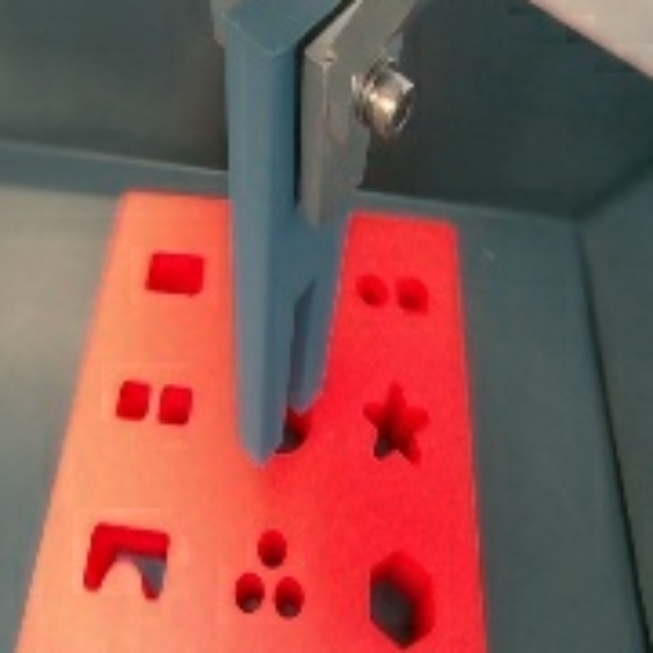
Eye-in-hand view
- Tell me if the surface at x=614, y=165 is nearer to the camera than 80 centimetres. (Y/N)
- Y.
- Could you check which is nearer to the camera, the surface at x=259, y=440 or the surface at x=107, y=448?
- The surface at x=259, y=440.
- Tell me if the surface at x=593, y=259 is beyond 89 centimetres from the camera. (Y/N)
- N.
